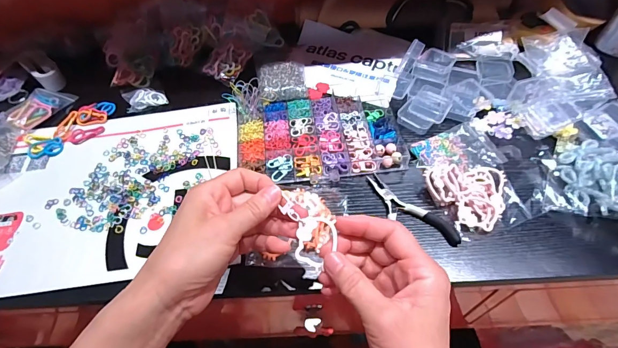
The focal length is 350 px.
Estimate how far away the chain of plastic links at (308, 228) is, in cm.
28.4
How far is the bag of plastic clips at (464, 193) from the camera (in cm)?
38.4
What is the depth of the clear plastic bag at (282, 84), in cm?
53.0
